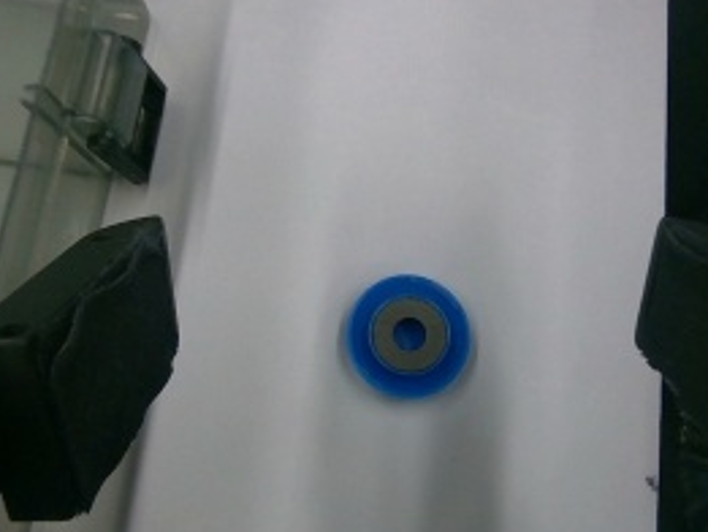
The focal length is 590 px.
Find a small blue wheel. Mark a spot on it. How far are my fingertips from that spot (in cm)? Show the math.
Where the fingertips would meet: at (422, 307), depth: about 11.2 cm
Small blue wheel: at (405, 337), depth: about 14.0 cm
Ahead = object depth - fingertip depth = 14.0 - 11.2 = 2.8 cm
Right of the fingertips: about -0.1 cm
Down from the fingertips: about 0.9 cm
Total distance = sqrt(ahead^2 + right^2 + down^2) = sqrt(2.8^2 + (-0.1)^2 + 0.9^2) = 2.9 cm
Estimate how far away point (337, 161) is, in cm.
15.4
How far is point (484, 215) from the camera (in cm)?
15.2
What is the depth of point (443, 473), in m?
0.138
